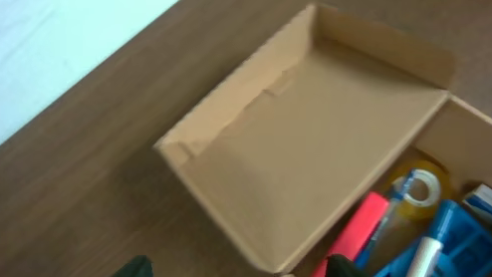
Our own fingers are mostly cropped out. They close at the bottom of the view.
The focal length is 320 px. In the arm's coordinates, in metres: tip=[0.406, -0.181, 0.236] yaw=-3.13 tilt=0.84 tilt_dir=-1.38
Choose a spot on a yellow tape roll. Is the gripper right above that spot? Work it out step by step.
Yellow tape roll: pixel (431, 188)
Going straight down, the gripper lands at: (280, 276)
Gap right in the picture: about 0.140 m
Gap up in the picture: about 0.080 m
Picture right, in the arm's axes = (cos(yaw), sin(yaw)) = (cos(-3.13), sin(-3.13)) = (-1.000, -0.012)
Picture up, in the arm's axes = (-sin(yaw), cos(yaw)) = (0.012, -1.000)
Move = gap right * picture right + gap up * picture up = 0.140 * (-1.000, -0.012) + 0.080 * (0.012, -1.000) = (-0.139, -0.082) m
New position = tip + move = (0.406, -0.181) + (-0.139, -0.082) = (0.267, -0.263) m
Distance to move = sqrt((-0.139)^2 + (-0.082)^2) = 0.161 m
Lined up (within 0.02 m)? 0.161 >= 0.02, so no
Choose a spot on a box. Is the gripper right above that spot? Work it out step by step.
Box: pixel (336, 104)
Going straight down, the gripper lands at: (280, 276)
Gap right in the picture: about 0.052 m
Gap up in the picture: about 0.140 m
Picture right, in the arm's axes = (cos(yaw), sin(yaw)) = (cos(-3.13), sin(-3.13)) = (-1.000, -0.012)
Picture up, in the arm's axes = (-sin(yaw), cos(yaw)) = (0.012, -1.000)
Move = gap right * picture right + gap up * picture up = 0.052 * (-1.000, -0.012) + 0.140 * (0.012, -1.000) = (-0.050, -0.141) m
New position = tip + move = (0.406, -0.181) + (-0.050, -0.141) = (0.356, -0.322) m
Distance to move = sqrt((-0.050)^2 + (-0.141)^2) = 0.150 m
Lined up (within 0.02 m)? 0.150 >= 0.02, so no
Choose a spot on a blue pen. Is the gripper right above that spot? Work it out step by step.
Blue pen: pixel (399, 193)
Going straight down, the gripper lands at: (280, 276)
Gap right in the picture: about 0.108 m
Gap up in the picture: about 0.074 m
Picture right, in the arm's axes = (cos(yaw), sin(yaw)) = (cos(-3.13), sin(-3.13)) = (-1.000, -0.012)
Picture up, in the arm's axes = (-sin(yaw), cos(yaw)) = (0.012, -1.000)
Move = gap right * picture right + gap up * picture up = 0.108 * (-1.000, -0.012) + 0.074 * (0.012, -1.000) = (-0.107, -0.075) m
New position = tip + move = (0.406, -0.181) + (-0.107, -0.075) = (0.299, -0.256) m
Distance to move = sqrt((-0.107)^2 + (-0.075)^2) = 0.131 m
Lined up (within 0.02 m)? 0.131 >= 0.02, so no
